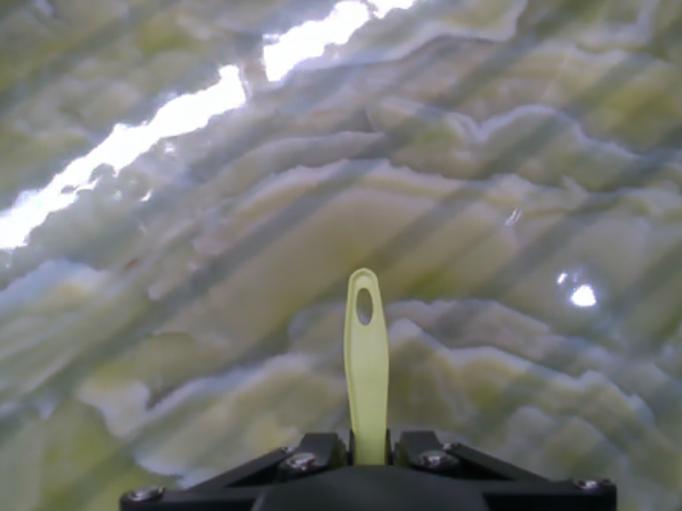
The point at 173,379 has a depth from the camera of 28.9 centimeters.
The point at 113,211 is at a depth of 30.5 centimeters.
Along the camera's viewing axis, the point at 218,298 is 29.6 centimeters out.
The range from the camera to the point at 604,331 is 29.0 centimeters.
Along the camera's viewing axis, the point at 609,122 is 31.2 centimeters out.
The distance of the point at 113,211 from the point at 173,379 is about 7.7 centimeters.
